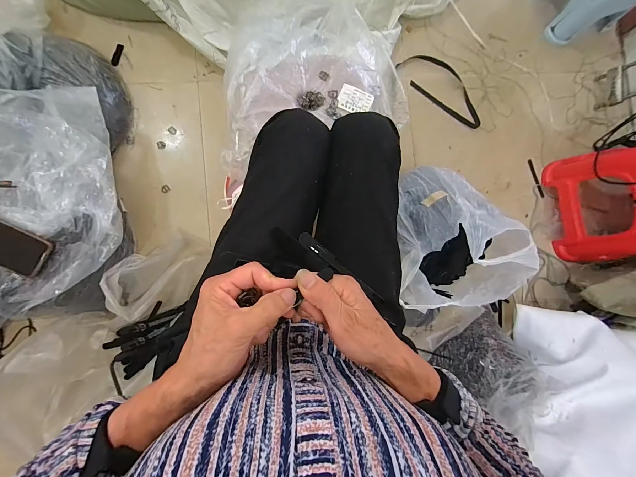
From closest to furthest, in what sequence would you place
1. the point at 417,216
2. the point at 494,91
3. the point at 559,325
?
the point at 417,216, the point at 559,325, the point at 494,91

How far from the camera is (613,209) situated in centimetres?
85.1

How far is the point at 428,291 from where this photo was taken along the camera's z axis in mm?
584

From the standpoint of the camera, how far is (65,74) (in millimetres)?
656

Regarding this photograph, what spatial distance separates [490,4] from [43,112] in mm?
1252

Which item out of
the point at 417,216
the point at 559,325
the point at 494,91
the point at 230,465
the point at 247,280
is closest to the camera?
the point at 230,465

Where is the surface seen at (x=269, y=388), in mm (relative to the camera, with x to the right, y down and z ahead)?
(-38, 117, 218)

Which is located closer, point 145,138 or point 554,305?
point 145,138

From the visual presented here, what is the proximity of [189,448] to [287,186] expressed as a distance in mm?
284

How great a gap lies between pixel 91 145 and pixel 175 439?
0.652 meters

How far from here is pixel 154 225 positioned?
2.482 ft

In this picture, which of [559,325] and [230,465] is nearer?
[230,465]

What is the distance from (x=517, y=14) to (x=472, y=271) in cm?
86.1

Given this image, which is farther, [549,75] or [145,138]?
[549,75]

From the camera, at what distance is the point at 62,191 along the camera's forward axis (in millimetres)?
549

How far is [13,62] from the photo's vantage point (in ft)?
2.004

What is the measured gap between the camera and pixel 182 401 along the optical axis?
8.49 inches

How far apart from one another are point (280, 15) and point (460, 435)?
0.881 metres

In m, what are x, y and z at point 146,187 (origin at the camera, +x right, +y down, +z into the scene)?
(-0.460, -0.136, 0.746)

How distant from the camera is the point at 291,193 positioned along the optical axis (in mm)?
371

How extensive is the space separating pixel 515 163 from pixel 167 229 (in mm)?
1054

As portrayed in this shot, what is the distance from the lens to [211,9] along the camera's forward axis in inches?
27.47

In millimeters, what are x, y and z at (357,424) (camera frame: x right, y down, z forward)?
(26, 123, 183)
